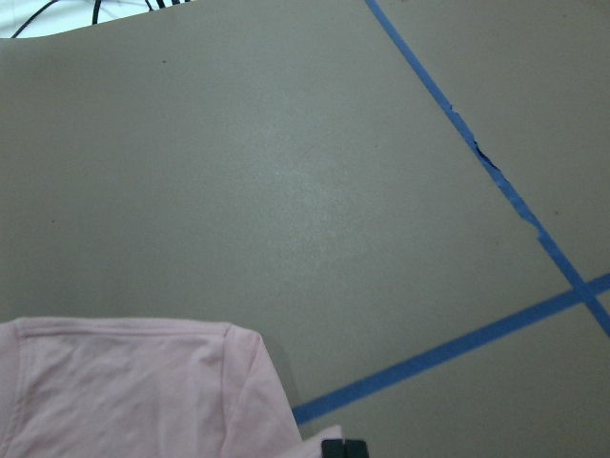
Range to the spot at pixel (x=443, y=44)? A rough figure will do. Roughly 16 inches.
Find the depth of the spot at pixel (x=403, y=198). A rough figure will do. Roughly 13 inches.
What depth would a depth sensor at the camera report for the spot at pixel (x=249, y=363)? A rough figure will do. Roughly 11 inches.
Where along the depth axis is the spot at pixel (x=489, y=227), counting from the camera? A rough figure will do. Roughly 13 inches.
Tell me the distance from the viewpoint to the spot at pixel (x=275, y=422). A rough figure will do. Roughly 10 inches.
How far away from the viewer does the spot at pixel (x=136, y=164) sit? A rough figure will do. Roughly 14 inches.
